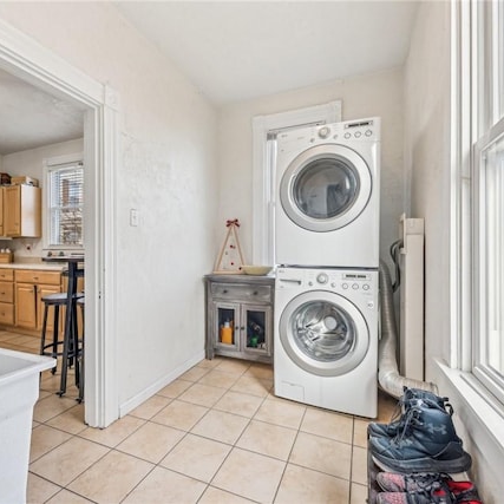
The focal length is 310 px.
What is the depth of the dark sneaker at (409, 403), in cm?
115.7
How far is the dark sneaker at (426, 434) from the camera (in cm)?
102.4
